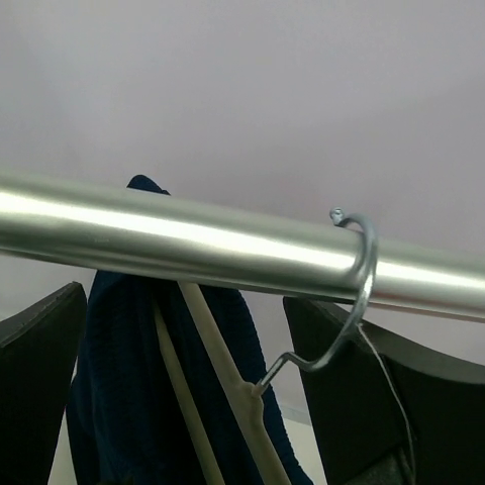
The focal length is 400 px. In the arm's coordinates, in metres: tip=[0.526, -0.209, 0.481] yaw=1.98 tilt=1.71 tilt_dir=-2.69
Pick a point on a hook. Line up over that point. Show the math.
Hook: pixel (370, 260)
Going straight down, the gripper lands at: (144, 402)
Offset right in the picture ≈ 0.030 m
Offset up in the picture ≈ -0.032 m (as if seen from straight overhead; perspective puts the point's pixel above the landing spot)
Picture right, in the arm's axes = (cos(yaw), sin(yaw)) = (cos(1.98), sin(1.98)) = (-0.398, 0.917)
Picture up, in the arm's axes = (-sin(yaw), cos(yaw)) = (-0.917, -0.398)
Move = offset right * picture right + offset up * picture up = 0.030 * (-0.398, 0.917) + (-0.032) * (-0.917, -0.398) = (0.017, 0.040) m
Target = tip + move = (0.526, -0.209) + (0.017, 0.040) = (0.543, -0.169) m
Length of the move = sqrt(0.017^2 + 0.040^2) = 0.043 m
Lined up before the move (within 0.02 m)? 0.043 >= 0.02, so no
